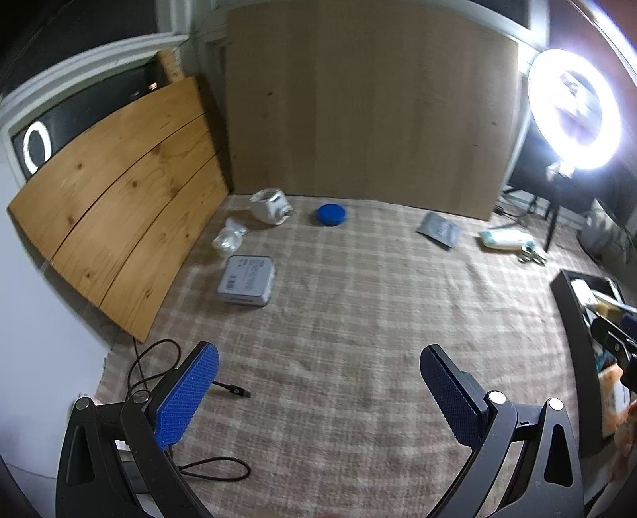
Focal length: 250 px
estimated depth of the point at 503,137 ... 328 mm
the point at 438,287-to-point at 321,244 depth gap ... 58 mm
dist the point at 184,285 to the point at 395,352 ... 329 mm
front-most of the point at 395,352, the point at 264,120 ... the point at 395,352
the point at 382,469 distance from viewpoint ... 190 mm
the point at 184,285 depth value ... 353 mm
